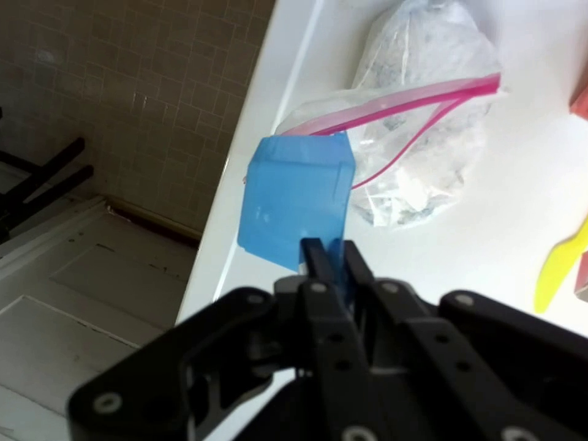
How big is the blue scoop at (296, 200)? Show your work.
Actual span ≈ 5.1 cm
Opposite edges: (287, 267), (306, 136)
Span in the image = √((306 − 287)² + (267 − 136)²) = 132 px
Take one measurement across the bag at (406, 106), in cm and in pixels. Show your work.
Actual span ≈ 13.1 cm
Opposite edges: (360, 63), (469, 164)
Span in the image = √((469 − 360)² + (164 − 63)²) = 149 px
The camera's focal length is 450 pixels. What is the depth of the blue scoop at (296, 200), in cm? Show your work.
Distance = focal length × actual span ÷ span in the image = 450 × 5.1 ÷ 132 = 17.4 cm
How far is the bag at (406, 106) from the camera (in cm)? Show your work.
Distance = focal length × actual span ÷ span in the image = 450 × 13.1 ÷ 149 = 39.6 cm
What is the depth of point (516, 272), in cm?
44.7
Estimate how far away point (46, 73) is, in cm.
146.5
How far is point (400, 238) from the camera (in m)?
0.463
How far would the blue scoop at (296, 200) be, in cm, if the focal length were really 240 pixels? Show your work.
Distance = focal length × actual span ÷ span in the image = 240 × 5.1 ÷ 132 = 9.3 cm
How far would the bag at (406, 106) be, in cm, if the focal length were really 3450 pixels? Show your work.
Distance = focal length × actual span ÷ span in the image = 3450 × 13.1 ÷ 149 = 303.3 cm
